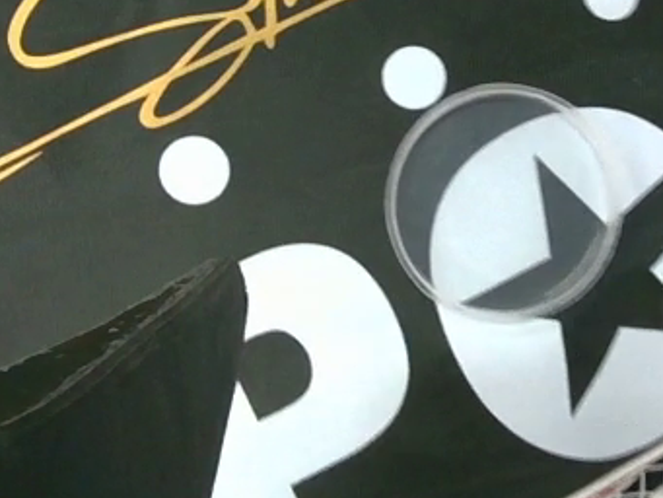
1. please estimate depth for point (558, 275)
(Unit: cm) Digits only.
24.1
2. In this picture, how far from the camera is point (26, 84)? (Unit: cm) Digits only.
23.9
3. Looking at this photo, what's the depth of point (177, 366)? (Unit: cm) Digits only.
11.9
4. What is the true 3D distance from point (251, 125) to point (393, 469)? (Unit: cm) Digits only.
10.6
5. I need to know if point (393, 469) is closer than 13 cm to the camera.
no
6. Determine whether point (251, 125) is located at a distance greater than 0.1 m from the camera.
yes
